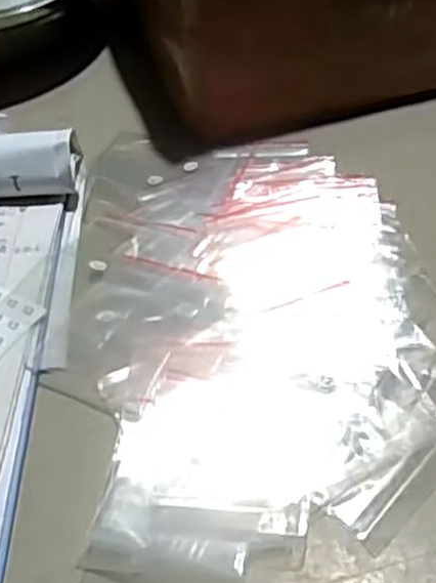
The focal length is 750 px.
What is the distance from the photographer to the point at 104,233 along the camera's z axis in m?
0.475

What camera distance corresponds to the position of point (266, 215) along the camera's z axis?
1.526ft

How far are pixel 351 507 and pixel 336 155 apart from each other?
0.868 feet

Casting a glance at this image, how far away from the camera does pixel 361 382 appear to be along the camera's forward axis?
0.386 meters

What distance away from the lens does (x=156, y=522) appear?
33.7cm

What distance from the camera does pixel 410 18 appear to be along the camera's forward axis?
52.0cm

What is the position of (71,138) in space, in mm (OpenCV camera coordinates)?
(-93, -97, 479)

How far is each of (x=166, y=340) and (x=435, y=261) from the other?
6.57 inches

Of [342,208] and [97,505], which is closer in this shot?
[97,505]

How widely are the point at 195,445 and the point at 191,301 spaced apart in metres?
0.091

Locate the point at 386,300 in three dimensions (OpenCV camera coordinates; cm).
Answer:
(9.6, 0.5, 42.1)

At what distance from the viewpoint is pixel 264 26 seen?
490mm

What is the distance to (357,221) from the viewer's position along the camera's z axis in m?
0.456

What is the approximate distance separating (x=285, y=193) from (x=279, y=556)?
0.777ft

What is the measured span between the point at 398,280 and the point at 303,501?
15.0 cm

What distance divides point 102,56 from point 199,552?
0.433m

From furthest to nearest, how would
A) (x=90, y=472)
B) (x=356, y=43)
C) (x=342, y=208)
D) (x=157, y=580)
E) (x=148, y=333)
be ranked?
1. (x=356, y=43)
2. (x=342, y=208)
3. (x=148, y=333)
4. (x=90, y=472)
5. (x=157, y=580)

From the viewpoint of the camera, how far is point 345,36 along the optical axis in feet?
1.664

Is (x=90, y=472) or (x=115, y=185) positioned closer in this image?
(x=90, y=472)

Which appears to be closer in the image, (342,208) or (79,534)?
(79,534)

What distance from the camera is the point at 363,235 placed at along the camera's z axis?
450 millimetres

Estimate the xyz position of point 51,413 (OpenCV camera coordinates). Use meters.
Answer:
(-0.083, 0.061, 0.385)

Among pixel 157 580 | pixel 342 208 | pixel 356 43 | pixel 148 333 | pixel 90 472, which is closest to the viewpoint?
pixel 157 580
